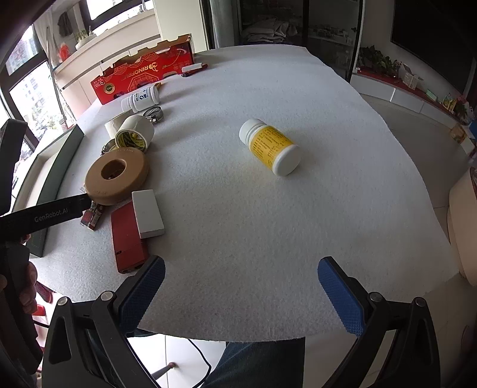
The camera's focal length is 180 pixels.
Input: I'd like to know the width of the yellow-labelled bottle.
Output: 1.3 inches
Input: How far does the camera sit from the yellow-labelled bottle?
Output: 6.0 inches
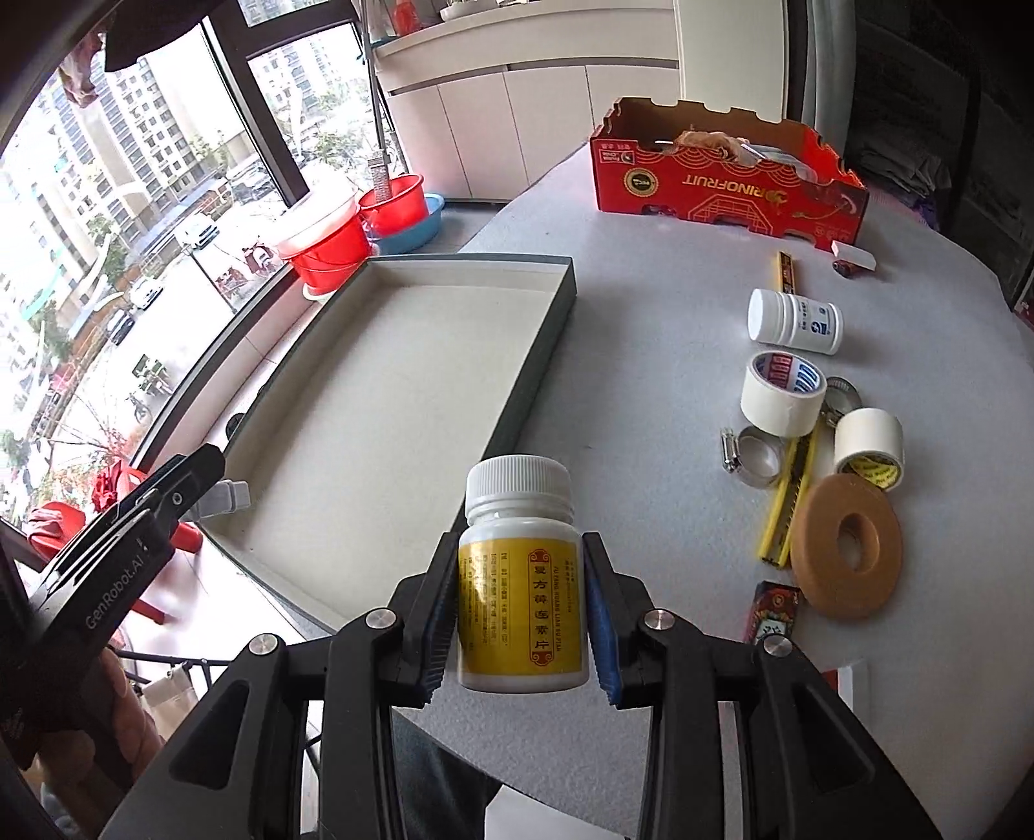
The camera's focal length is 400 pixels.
Input: How far does the camera sit from the red fruit carton?
Output: 10.9 inches
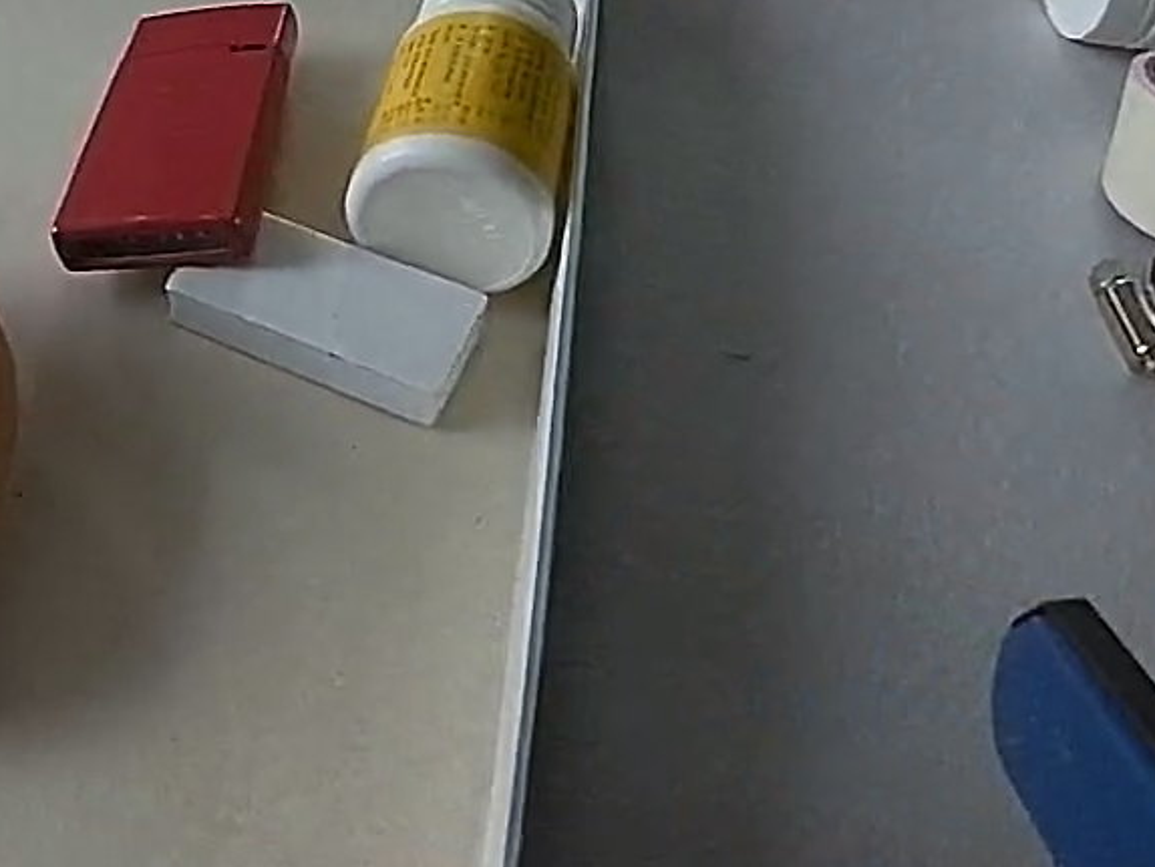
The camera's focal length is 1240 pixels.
Input: How far does the camera sit from the white block?
Output: 7.8 inches
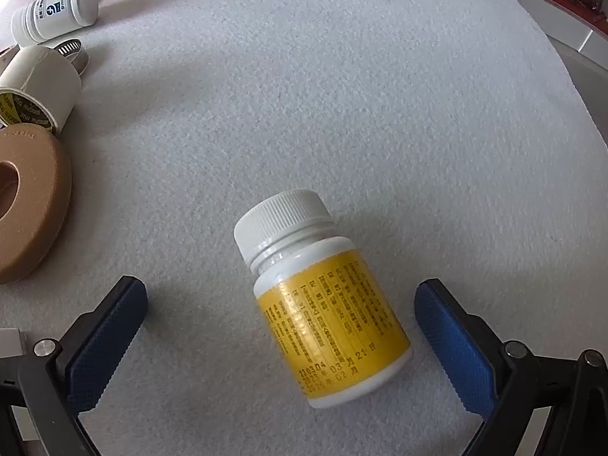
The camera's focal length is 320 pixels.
Input: How far does the camera sit from the yellow-labelled pill bottle?
Output: 3.0 inches
